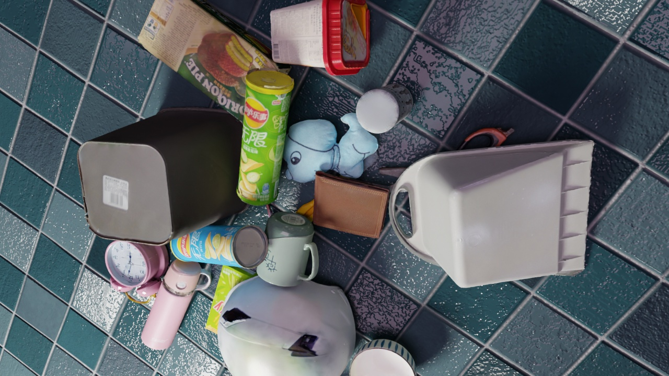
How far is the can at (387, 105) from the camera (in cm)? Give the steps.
Edge pixels: (355, 108), (412, 108)
Physical size across the line of sight ≈ 8.1 cm
Apparent size = 412 − 355 = 57 px
Focal length ≈ 480 px
Depth = focal length × physical size ÷ apparent size = 480 × 8.1 ÷ 57 = 68.2 cm
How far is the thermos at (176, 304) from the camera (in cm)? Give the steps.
Edge pixels: (197, 262), (149, 347)
Physical size across the line of sight ≈ 19.5 cm
Apparent size = √((197 − 149)² + (347 − 262)²) = 98 px
Depth = focal length × physical size ÷ apparent size = 480 × 19.5 ÷ 98 = 95.5 cm
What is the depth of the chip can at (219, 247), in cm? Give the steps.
Edge pixels: (170, 247), (268, 247)
Physical size across the line of sight ≈ 16.9 cm
Apparent size = 268 − 170 = 98 px
Depth = focal length × physical size ÷ apparent size = 480 × 16.9 ÷ 98 = 82.8 cm
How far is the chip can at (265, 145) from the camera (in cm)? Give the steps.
Edge pixels: (270, 69), (258, 205)
Physical size across the line of sight ≈ 21.7 cm
Apparent size = √((270 − 258)² + (205 − 69)²) = 137 px
Depth = focal length × physical size ÷ apparent size = 480 × 21.7 ÷ 137 = 76.0 cm
